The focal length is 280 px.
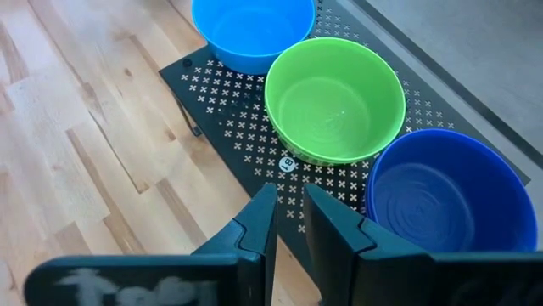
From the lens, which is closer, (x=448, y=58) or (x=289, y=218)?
(x=289, y=218)

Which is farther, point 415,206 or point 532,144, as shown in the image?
point 532,144

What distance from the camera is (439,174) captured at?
244 mm

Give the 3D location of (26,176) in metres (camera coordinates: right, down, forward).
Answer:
(-0.349, 0.036, 0.393)

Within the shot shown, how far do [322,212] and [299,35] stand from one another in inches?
9.78

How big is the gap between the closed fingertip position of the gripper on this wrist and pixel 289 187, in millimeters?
145

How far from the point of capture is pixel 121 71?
465 mm

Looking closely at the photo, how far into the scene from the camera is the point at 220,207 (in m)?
0.39

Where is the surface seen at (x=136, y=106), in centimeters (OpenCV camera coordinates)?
(-21.4, -7.2, 44.3)

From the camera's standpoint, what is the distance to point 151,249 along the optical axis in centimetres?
36.8

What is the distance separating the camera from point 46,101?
17.21 inches

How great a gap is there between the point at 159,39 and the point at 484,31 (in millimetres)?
2042

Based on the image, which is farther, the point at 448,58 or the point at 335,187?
the point at 448,58

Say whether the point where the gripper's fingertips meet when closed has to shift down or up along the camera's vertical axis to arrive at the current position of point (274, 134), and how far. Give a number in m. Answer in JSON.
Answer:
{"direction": "up", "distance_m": 0.035}

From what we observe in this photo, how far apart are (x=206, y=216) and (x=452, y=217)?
291 mm

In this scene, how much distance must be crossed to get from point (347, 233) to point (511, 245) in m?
0.21

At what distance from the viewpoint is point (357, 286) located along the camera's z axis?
61 mm

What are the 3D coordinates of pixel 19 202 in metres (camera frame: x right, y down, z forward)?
(-0.347, 0.071, 0.379)

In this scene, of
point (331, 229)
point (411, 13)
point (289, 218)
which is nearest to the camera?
point (331, 229)

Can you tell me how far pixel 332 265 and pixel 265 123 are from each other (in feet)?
0.68

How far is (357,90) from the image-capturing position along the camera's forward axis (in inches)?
10.96

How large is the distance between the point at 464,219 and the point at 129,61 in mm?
519

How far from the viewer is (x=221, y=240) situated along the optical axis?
6.3cm

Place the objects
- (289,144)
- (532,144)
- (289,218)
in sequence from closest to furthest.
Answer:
(289,144)
(289,218)
(532,144)

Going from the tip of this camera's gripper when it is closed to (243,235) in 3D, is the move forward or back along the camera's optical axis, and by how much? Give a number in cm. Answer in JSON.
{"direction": "back", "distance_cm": 4.4}

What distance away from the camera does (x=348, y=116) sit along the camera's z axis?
276mm

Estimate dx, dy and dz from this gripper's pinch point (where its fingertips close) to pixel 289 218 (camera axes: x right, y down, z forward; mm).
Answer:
(7, 41, 134)
